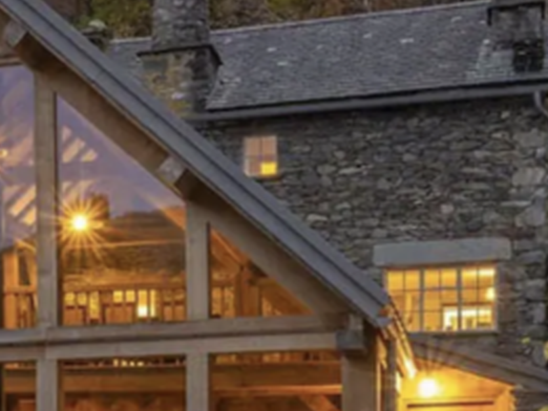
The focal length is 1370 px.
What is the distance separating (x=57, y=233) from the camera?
12.1m

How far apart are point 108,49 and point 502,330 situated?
637 cm

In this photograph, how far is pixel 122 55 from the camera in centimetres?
1933

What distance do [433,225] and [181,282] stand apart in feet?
19.2

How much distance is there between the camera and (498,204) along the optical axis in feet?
55.6

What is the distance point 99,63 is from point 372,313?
3.08 meters

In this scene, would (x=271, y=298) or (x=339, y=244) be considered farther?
(x=339, y=244)

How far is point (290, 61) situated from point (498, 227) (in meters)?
3.74

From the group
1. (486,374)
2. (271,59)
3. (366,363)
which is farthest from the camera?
(271,59)

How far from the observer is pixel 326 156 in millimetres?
17436

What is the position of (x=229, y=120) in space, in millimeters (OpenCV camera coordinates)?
(-569, -1084, 17650)

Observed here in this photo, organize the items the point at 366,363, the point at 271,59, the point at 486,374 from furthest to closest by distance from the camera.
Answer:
the point at 271,59 > the point at 486,374 > the point at 366,363

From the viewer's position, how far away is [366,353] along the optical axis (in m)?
11.5

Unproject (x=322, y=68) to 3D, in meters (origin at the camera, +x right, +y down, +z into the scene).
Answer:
(0.61, -1.79, 18.28)

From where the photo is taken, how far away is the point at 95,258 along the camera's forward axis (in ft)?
39.6

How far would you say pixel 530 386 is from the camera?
50.4 feet

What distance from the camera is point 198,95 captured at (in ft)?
58.4

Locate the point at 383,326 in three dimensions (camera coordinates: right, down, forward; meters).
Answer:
(0.86, 0.97, 11.11)

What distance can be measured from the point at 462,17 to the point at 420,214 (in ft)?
10.7

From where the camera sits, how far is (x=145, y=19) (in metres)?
29.8

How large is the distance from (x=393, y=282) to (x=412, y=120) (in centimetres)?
199

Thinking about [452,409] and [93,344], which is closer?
[93,344]

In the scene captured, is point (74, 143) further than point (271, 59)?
No
